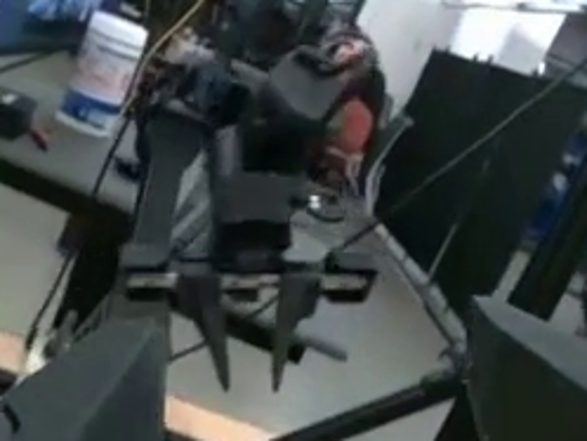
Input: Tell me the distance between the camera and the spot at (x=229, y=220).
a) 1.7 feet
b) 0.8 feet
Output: a
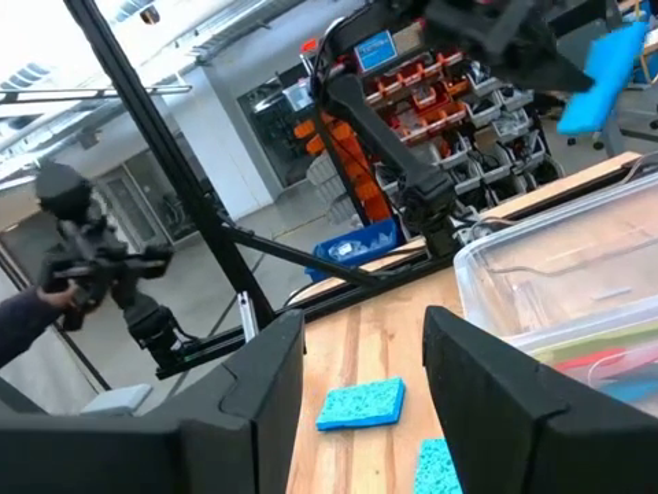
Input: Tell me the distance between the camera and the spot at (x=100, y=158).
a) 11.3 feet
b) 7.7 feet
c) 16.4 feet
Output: c
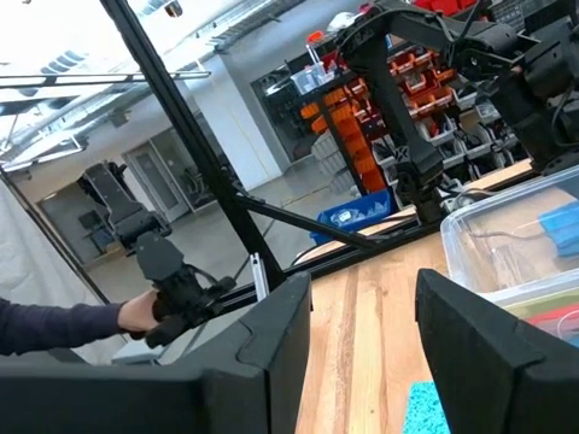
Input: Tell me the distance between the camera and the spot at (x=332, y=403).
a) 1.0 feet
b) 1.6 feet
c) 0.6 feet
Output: b
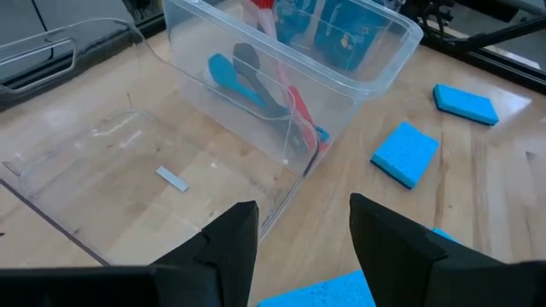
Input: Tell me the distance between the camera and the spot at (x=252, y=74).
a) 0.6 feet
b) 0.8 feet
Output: b
